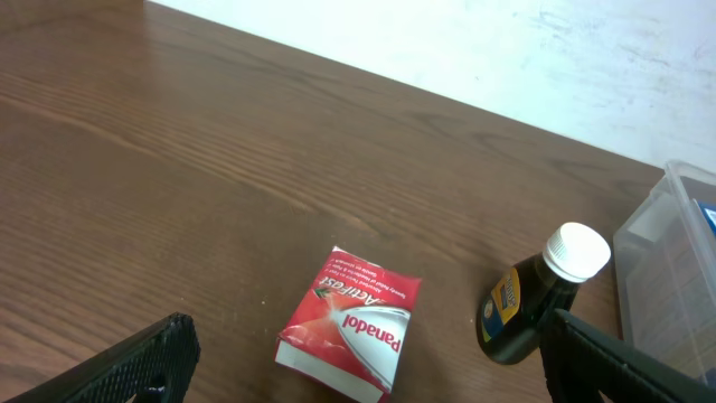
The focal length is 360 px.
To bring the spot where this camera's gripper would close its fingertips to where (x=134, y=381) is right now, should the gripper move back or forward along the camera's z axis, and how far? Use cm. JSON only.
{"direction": "back", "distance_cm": 2.4}

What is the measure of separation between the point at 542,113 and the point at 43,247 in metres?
0.624

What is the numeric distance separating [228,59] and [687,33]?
0.615 metres

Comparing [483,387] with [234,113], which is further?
[234,113]

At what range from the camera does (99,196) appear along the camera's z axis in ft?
0.974

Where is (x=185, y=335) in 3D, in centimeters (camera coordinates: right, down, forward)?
(-4.4, 3.4, 9.1)

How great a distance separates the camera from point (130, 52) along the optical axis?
1.586ft

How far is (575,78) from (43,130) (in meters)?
0.652

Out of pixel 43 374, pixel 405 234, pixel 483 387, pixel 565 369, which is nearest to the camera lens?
pixel 565 369

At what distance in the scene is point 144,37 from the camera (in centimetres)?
52.6

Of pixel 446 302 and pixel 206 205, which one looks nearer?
pixel 446 302

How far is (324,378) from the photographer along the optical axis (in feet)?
0.712

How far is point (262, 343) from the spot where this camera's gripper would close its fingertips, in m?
0.167

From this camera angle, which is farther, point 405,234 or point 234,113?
point 234,113

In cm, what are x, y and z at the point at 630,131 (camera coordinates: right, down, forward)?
(41.1, -10.8, 55.0)

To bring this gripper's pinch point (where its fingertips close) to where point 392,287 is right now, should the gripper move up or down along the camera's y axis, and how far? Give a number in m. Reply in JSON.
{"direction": "down", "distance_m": 0.025}

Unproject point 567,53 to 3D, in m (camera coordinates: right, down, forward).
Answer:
(0.293, -0.211, 0.511)

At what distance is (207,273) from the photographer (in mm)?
266

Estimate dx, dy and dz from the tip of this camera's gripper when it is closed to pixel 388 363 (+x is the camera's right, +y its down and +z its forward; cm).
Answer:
(1.7, 6.0, 11.7)

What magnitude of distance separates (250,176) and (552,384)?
1.032 ft

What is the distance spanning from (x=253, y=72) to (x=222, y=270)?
0.343 meters

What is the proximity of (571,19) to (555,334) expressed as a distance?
53.9cm

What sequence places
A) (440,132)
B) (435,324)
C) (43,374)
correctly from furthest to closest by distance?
(440,132) → (435,324) → (43,374)

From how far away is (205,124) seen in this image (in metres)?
0.400

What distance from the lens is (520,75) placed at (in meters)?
0.545

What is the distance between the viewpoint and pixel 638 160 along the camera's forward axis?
1.881 feet

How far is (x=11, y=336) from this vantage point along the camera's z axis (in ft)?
0.687
